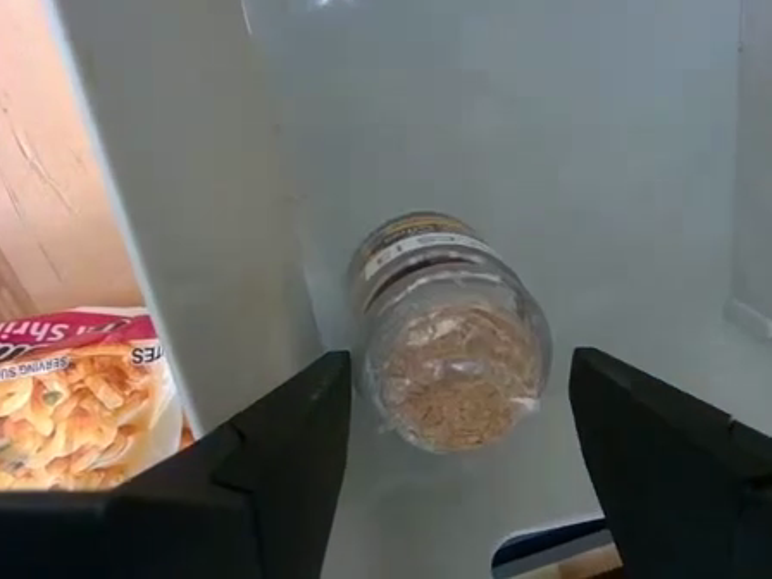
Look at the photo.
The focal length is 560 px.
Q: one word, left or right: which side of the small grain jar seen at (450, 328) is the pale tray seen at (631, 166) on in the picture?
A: right
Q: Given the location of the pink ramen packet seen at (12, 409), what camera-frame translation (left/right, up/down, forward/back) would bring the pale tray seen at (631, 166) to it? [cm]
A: 13.8 cm left, 5.6 cm down, 4.0 cm back
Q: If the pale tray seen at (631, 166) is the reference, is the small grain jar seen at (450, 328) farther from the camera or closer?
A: closer
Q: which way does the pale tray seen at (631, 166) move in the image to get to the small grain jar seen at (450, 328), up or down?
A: down
